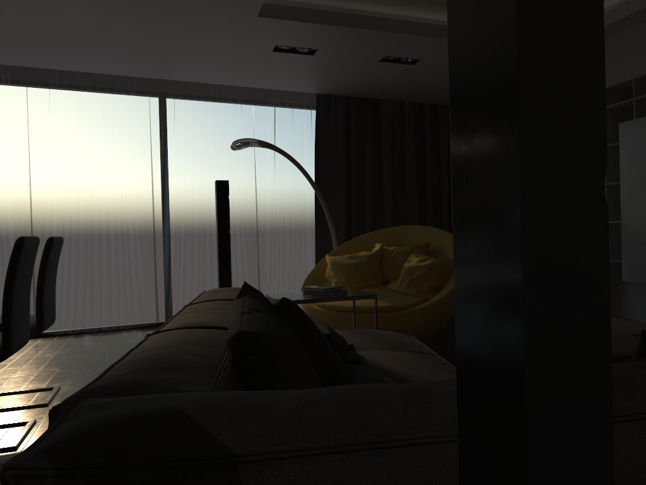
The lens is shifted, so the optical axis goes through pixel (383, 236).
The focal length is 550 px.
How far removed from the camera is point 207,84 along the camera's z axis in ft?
20.1

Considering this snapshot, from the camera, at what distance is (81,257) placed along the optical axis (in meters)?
5.55

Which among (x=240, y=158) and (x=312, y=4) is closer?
(x=312, y=4)

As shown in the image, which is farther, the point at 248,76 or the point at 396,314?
the point at 248,76

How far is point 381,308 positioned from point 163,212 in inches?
118

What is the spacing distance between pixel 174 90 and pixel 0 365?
3.14 meters

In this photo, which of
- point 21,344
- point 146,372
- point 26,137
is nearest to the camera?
point 146,372

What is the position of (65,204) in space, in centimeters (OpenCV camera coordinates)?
(-315, -32, 549)

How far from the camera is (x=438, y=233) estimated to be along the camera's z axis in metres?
5.07

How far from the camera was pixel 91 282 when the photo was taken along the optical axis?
558 centimetres

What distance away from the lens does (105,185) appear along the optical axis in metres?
5.62

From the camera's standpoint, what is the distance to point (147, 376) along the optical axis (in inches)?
40.9

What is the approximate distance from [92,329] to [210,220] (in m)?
1.61

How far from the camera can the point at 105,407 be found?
787mm

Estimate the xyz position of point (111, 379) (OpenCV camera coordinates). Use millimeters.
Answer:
(-509, 266, 1035)

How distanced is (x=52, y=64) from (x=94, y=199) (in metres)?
1.36

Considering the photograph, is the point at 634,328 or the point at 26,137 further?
the point at 26,137

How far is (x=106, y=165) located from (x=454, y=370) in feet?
15.7

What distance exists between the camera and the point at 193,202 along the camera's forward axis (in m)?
6.00

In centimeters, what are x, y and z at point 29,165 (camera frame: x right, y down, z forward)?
(-342, -69, 536)

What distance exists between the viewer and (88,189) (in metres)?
5.60

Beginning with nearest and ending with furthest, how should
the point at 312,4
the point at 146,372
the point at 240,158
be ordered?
the point at 146,372 → the point at 312,4 → the point at 240,158

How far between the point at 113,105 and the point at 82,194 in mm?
972
